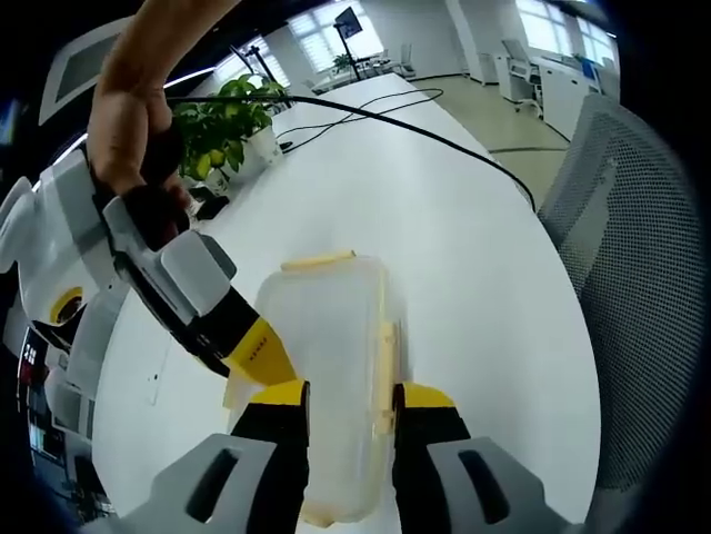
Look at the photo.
The distance from the camera to the spot at pixel x=458, y=90 comes out to 270.5cm.
The spot at pixel x=493, y=403 sits deeper in the scene than the spot at pixel x=156, y=283, by 6.8cm.
In this photo, of the spot at pixel x=187, y=392 and the spot at pixel x=276, y=350, the more distant one is the spot at pixel x=187, y=392.
The spot at pixel x=276, y=259 has a depth from the camera of 31.7cm.
The Euclidean distance from the spot at pixel x=458, y=90 to the spot at pixel x=276, y=259 measures 427.4cm.
The depth of the spot at pixel x=433, y=205 is 27.0cm.
